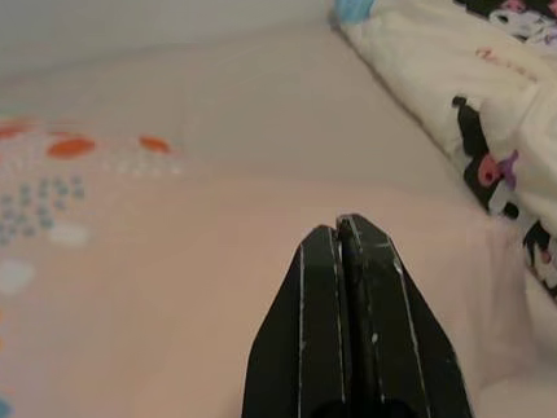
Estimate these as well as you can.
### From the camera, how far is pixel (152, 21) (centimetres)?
Somewhere near 85.7 centimetres.

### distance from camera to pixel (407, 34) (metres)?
Estimated at 0.782 metres.

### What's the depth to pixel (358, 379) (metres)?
0.074 metres from the camera.

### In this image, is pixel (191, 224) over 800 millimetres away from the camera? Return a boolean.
false

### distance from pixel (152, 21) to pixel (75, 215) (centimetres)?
I'd say 61.1 centimetres.

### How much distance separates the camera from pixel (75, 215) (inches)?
Its depth is about 13.1 inches.

